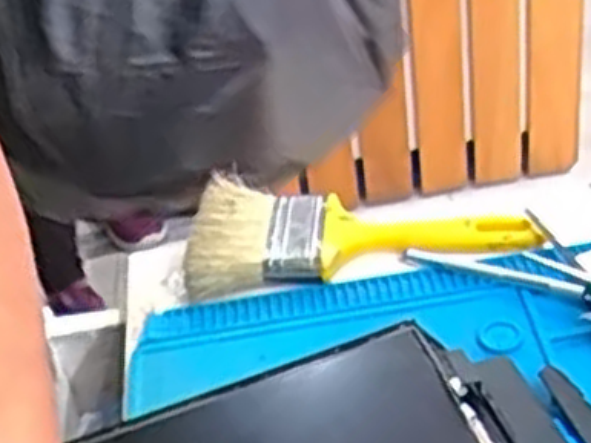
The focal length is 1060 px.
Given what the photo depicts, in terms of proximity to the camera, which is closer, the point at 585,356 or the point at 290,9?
the point at 585,356

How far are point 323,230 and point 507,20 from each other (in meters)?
1.412

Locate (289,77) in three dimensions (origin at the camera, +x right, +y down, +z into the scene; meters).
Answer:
(-0.006, -0.153, 1.124)

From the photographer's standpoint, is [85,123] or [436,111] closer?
[85,123]

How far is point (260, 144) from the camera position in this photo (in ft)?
3.728

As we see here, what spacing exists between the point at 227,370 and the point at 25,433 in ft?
0.738

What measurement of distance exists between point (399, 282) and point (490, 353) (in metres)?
0.081

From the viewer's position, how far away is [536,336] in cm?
59.1

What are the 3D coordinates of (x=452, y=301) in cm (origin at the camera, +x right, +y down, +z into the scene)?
(9.2, 4.7, 62.1)

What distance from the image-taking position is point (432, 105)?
6.379ft

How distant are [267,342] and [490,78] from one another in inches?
56.74

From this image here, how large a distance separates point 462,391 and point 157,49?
59.9 centimetres

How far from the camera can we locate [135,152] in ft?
3.388

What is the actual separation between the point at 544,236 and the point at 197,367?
0.221 m

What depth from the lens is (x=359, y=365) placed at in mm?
588

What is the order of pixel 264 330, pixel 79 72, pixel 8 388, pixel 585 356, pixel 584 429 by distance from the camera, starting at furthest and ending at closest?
pixel 79 72 → pixel 264 330 → pixel 585 356 → pixel 584 429 → pixel 8 388

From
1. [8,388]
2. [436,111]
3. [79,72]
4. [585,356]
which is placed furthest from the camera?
[436,111]

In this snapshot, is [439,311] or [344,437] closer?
[344,437]

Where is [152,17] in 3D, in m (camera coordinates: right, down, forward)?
(-0.140, -0.202, 1.055)

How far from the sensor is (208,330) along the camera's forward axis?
640mm

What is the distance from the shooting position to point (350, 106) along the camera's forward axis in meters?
1.171

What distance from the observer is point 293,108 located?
113.3cm

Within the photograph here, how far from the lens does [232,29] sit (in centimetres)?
106.4
